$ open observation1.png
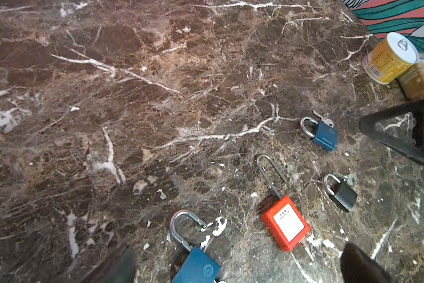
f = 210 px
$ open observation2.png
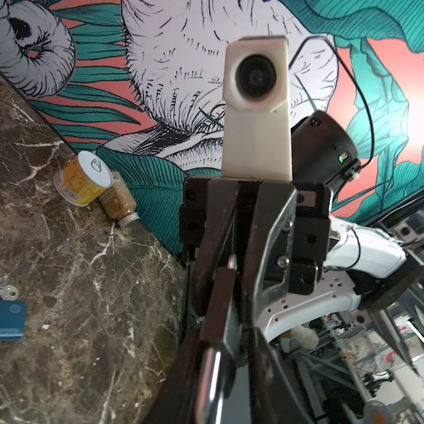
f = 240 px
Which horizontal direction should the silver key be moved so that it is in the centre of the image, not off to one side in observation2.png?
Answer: right
